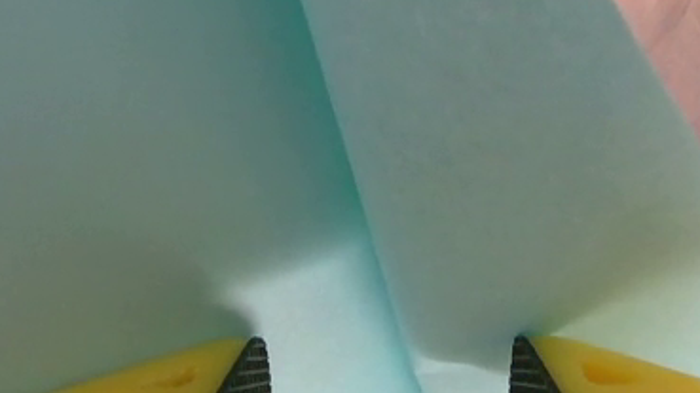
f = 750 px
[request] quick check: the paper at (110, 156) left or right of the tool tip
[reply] Should be left.
